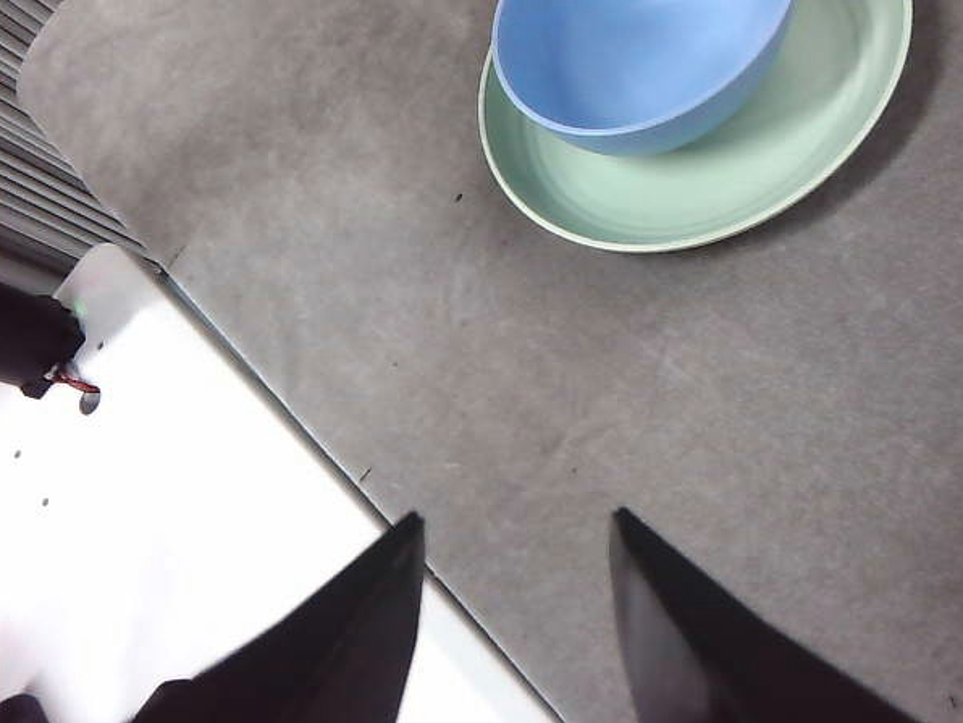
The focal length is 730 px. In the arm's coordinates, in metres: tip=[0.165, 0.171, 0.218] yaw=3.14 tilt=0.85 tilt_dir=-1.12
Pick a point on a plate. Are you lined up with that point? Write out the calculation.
Plate: pixel (808, 120)
Going straight down, the gripper lands at: (735, 601)
Gap right in the picture ≈ 0.054 m
Gap up in the picture ≈ 0.198 m
Picture right, in the arm's axes = (cos(yaw), sin(yaw)) = (cos(3.14), sin(3.14)) = (-1.000, 0.002)
Picture up, in the arm's axes = (-sin(yaw), cos(yaw)) = (-0.002, -1.000)
Move = gap right × picture right + gap up × picture up = 0.054 × (-1.000, 0.002) + 0.198 × (-0.002, -1.000) = (-0.054, -0.198) m
Target = tip + move = (0.165, 0.171) + (-0.054, -0.198) = (0.111, -0.027) m
Length of the move = √((-0.054)² + (-0.198)²) = 0.205 m
Lined up (within 0.02 m)? 0.205 ≥ 0.02, so no
